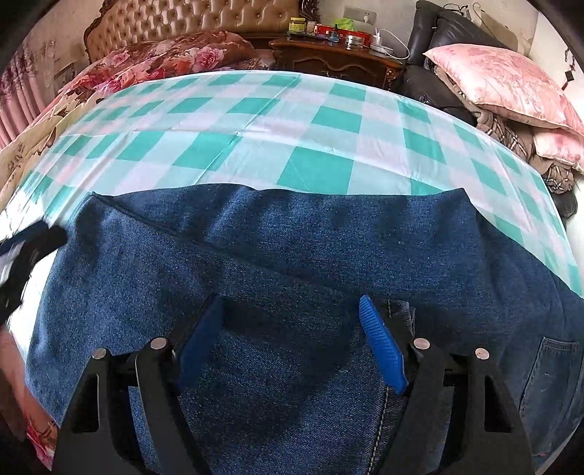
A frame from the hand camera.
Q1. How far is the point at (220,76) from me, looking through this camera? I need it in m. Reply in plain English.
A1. The distance from the camera to the point at (220,76) is 0.350m.

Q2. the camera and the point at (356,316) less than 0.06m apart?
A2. nope

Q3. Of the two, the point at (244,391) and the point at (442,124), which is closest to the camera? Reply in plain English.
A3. When the point at (244,391) and the point at (442,124) are compared by distance to the camera, the closer is the point at (244,391).

